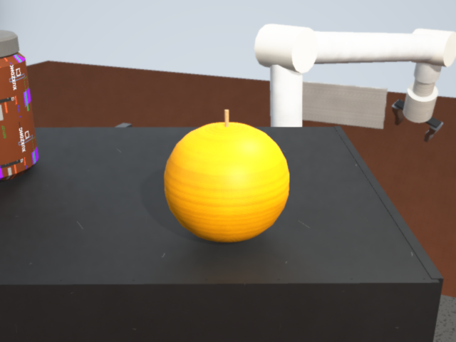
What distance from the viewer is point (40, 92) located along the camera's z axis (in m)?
4.903

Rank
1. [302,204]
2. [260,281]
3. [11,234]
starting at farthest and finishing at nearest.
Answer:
1. [302,204]
2. [11,234]
3. [260,281]

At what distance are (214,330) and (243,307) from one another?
0.90 inches

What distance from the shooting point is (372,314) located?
1.032 ft

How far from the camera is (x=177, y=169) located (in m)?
0.323

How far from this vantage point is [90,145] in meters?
0.525

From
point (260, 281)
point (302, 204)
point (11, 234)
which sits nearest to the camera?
point (260, 281)

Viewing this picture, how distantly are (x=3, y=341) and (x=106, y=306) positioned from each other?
0.066 m

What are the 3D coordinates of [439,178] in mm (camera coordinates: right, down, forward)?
(1161, 41, 3030)

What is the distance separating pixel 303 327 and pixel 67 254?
147 millimetres

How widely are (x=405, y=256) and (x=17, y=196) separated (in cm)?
28.0

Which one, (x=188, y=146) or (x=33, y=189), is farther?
(x=33, y=189)

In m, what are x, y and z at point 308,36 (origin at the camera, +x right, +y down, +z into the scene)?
(0.115, -0.193, 0.795)

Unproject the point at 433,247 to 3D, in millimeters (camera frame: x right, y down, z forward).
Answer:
(862, 321, 2319)

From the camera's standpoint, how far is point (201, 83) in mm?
5253

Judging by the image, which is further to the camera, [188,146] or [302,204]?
[302,204]

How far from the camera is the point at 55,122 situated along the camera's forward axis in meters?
4.019

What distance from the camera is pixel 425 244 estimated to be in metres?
2.342

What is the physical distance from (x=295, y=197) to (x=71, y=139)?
246mm

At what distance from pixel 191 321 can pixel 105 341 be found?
0.052 m

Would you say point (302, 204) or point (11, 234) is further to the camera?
point (302, 204)

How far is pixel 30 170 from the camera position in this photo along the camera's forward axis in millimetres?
465

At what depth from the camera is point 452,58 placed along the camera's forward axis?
1044 mm
